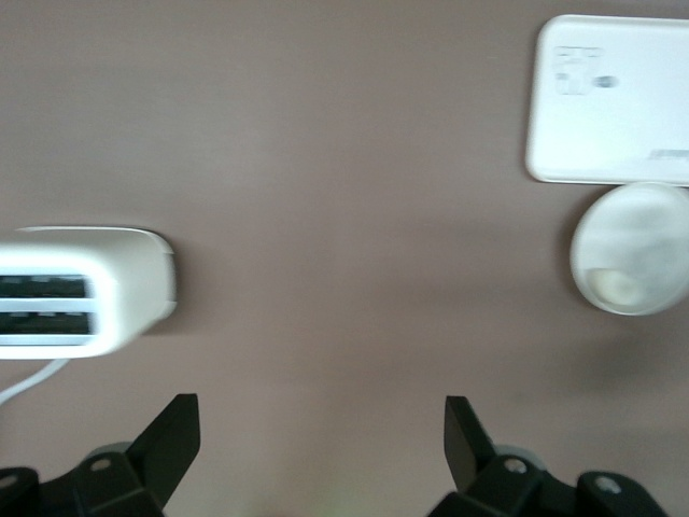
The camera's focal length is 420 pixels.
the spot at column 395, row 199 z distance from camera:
23.6 inches
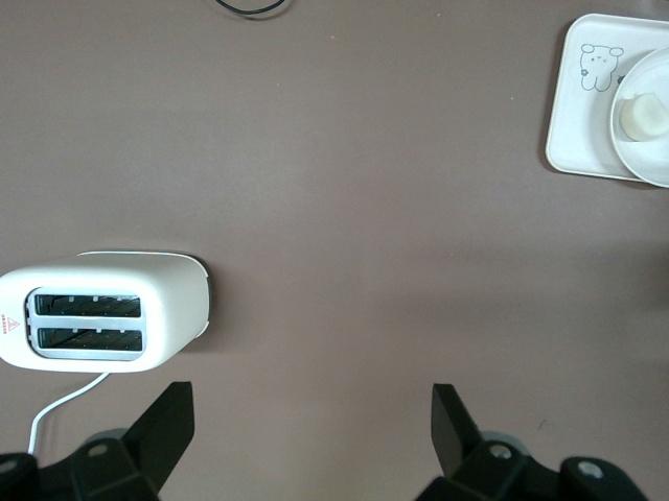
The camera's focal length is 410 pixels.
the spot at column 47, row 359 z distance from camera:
19.3 inches
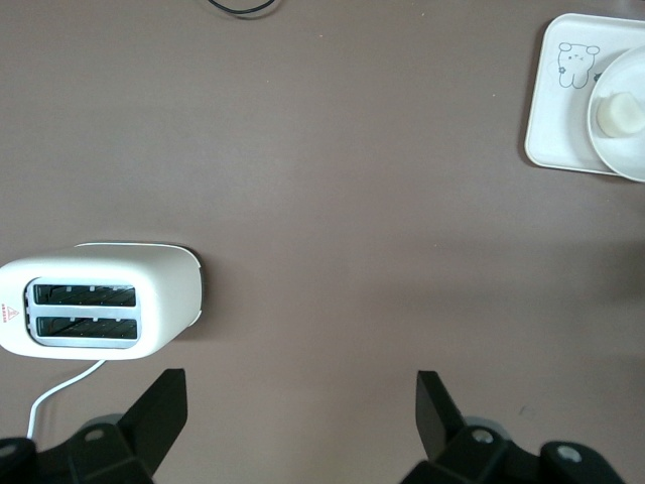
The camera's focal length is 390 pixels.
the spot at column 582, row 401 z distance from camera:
25.3 inches
